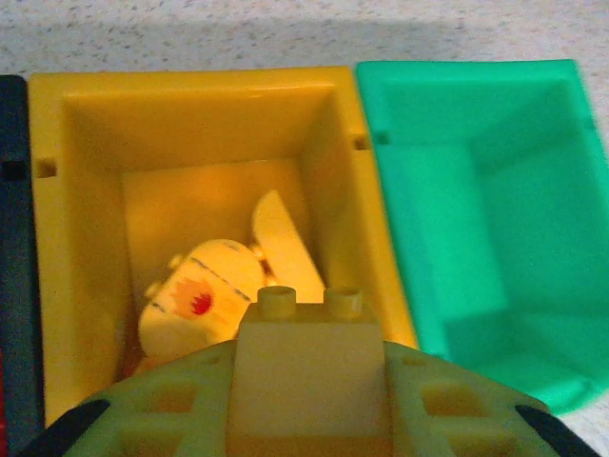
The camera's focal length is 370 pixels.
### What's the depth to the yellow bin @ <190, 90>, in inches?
5.4

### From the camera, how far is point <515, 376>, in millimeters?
201

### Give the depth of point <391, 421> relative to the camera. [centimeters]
6.1

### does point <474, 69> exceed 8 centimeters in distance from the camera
yep

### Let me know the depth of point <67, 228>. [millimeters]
119

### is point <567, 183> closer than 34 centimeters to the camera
yep

